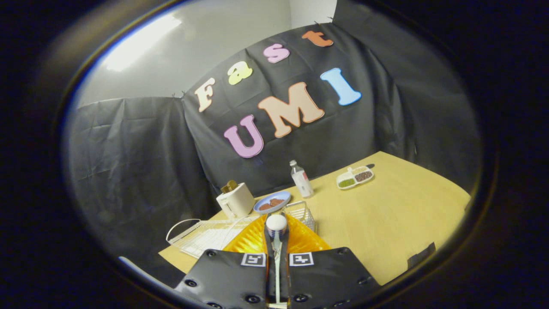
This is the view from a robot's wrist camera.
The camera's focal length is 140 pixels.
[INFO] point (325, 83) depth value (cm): 74
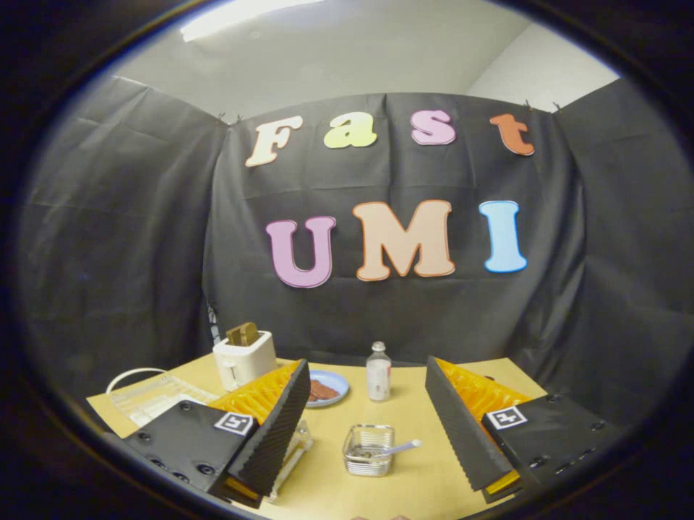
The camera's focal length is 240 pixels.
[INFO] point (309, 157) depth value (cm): 97
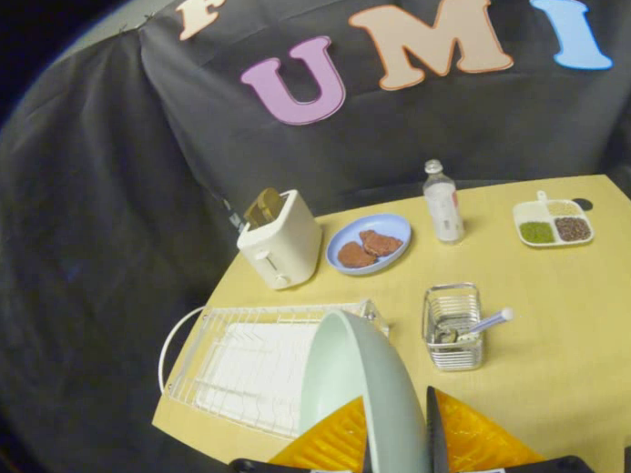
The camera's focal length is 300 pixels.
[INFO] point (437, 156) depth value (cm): 78
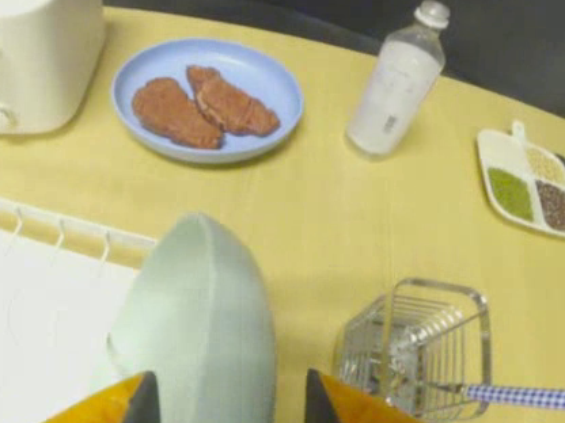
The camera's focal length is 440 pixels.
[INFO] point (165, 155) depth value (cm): 42
